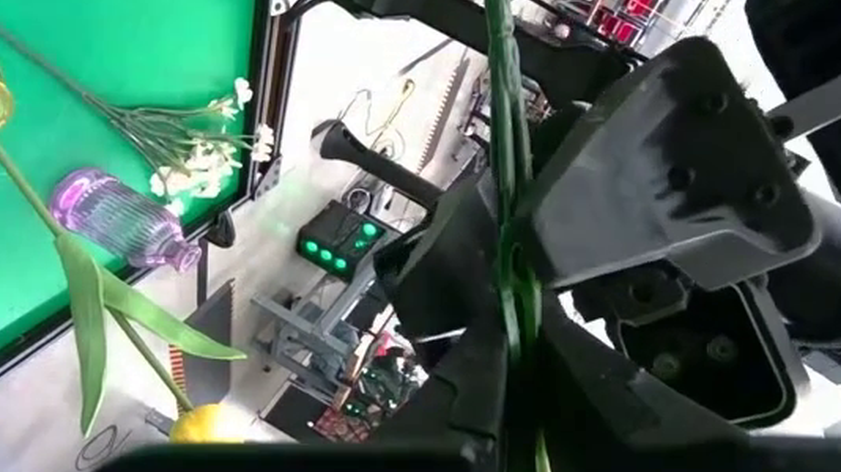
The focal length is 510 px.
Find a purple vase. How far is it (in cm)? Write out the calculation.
Location: (101, 210)
Opposite edges: (111, 251), (142, 196)
Size in the image = √((142 - 111)² + (251 - 196)²) = 63 px
Actual size ≈ 5.8 cm
Depth = focal length × actual size / size in the image = 510 × 5.8 / 63 = 47.0 cm
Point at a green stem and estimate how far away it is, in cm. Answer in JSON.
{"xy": [118, 317], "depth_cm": 28.8}
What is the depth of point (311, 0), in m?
0.606
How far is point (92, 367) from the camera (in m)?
0.273
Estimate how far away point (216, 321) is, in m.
3.211
